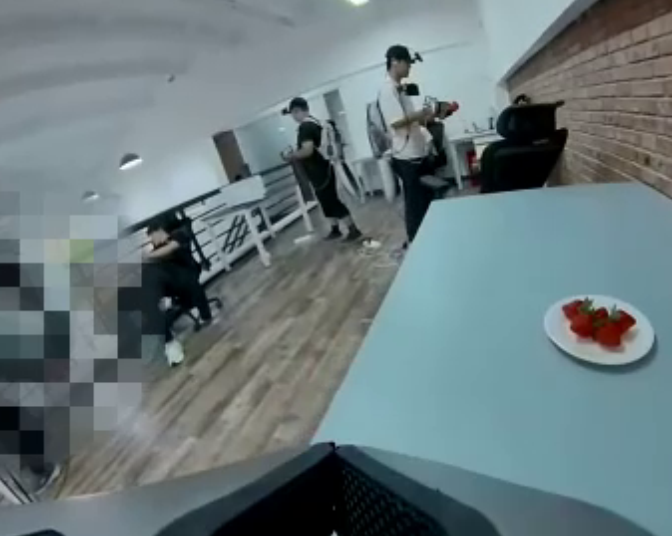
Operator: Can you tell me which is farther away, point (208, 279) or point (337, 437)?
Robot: point (208, 279)
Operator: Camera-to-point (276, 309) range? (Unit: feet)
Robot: 7.8
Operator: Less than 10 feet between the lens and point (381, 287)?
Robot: yes
